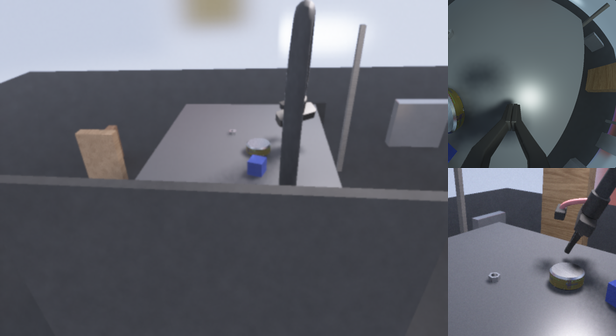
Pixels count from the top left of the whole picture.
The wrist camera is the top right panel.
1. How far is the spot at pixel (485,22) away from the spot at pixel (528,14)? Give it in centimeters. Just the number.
11.1
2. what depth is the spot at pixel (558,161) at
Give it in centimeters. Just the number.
104.6
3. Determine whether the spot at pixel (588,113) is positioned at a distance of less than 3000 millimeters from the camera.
yes
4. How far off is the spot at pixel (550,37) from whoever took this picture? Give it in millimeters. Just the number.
155
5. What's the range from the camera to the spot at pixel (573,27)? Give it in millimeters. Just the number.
190
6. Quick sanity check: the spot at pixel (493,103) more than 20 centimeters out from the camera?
no
